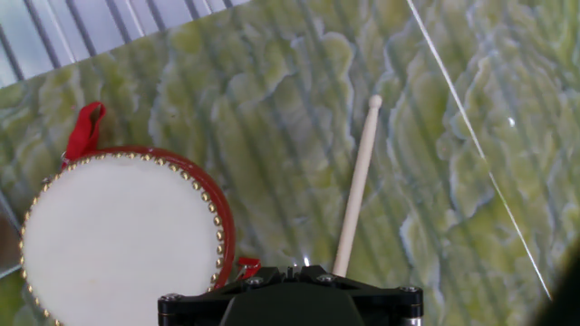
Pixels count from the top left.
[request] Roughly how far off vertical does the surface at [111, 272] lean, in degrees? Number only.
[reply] 89
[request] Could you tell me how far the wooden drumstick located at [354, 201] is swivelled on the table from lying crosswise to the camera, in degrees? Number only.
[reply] 77
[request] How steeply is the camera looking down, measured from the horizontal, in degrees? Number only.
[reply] 83
